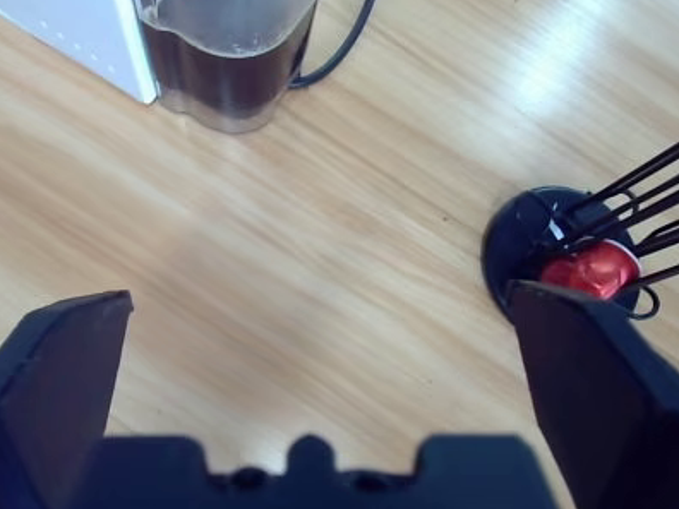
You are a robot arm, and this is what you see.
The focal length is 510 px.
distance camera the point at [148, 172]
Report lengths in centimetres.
31.8 centimetres
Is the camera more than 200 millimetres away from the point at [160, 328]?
yes
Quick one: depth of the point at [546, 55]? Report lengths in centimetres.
40.8 centimetres
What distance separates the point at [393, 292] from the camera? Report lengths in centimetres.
32.9 centimetres
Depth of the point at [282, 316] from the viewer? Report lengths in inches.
12.2 inches
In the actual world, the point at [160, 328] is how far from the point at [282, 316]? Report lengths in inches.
2.9 inches
